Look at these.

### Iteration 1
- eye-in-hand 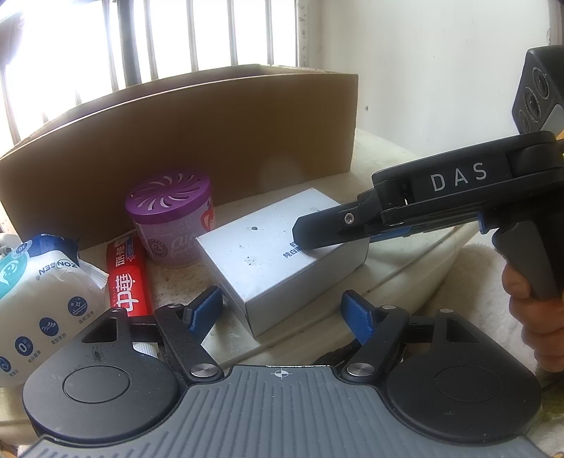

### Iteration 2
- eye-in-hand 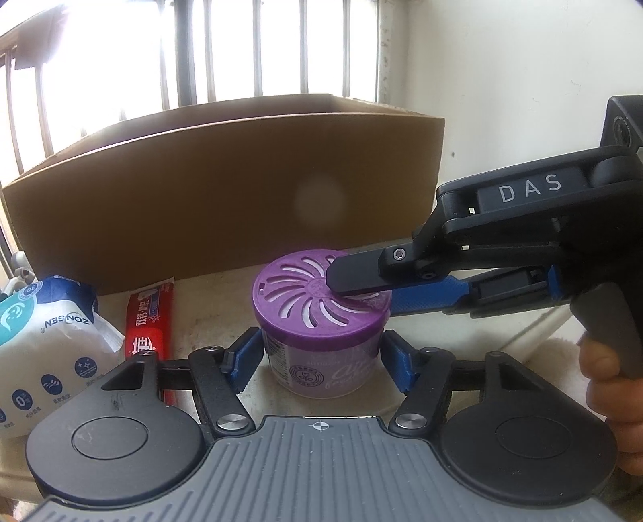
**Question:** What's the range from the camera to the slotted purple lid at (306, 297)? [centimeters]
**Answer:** About 12.8 cm.

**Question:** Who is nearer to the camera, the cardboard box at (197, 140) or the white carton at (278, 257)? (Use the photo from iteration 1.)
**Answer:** The white carton.

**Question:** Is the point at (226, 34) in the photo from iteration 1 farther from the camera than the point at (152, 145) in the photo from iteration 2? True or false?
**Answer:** True.

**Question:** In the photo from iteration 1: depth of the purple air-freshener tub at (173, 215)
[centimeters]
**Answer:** About 14.7 cm.

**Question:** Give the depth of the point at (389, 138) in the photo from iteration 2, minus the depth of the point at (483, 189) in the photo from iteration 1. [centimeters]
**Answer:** 18.3 cm.

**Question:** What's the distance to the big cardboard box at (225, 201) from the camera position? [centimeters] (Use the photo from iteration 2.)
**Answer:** About 23.0 cm.

